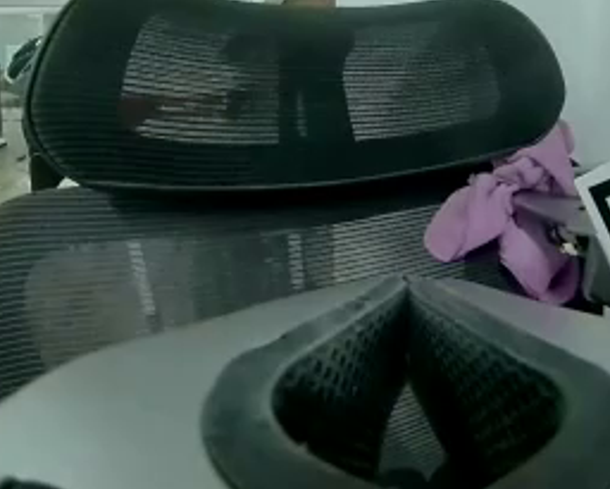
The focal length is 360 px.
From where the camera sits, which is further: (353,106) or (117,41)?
(353,106)

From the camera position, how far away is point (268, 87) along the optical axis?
23.7 centimetres

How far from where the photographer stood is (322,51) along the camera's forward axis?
0.241 meters

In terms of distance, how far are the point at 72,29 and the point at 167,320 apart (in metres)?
0.204

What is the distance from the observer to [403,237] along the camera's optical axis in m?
0.306

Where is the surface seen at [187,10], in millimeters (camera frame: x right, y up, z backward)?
(-93, 155, -220)

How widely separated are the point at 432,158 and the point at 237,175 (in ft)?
0.472

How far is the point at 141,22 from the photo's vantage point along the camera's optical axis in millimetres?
200

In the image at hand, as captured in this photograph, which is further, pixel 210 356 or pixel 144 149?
pixel 144 149

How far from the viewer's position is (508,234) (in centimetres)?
26.0

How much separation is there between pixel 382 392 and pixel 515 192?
214 mm

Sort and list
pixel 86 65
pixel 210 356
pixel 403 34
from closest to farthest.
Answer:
1. pixel 210 356
2. pixel 86 65
3. pixel 403 34

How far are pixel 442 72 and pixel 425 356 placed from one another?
0.224 meters

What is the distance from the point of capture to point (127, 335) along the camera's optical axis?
27.8cm

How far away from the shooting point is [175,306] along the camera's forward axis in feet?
0.929

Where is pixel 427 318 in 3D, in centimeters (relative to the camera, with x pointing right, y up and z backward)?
(3.3, -2.2, -10.1)

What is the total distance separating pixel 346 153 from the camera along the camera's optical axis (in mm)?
255

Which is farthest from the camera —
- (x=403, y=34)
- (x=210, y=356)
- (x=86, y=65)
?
(x=403, y=34)

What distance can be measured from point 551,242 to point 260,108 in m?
0.235

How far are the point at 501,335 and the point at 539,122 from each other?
9.31 inches

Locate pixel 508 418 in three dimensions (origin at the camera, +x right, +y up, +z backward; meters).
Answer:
(0.043, -0.044, -0.078)

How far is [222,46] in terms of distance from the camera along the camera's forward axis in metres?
0.224

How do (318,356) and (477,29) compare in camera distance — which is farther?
(477,29)
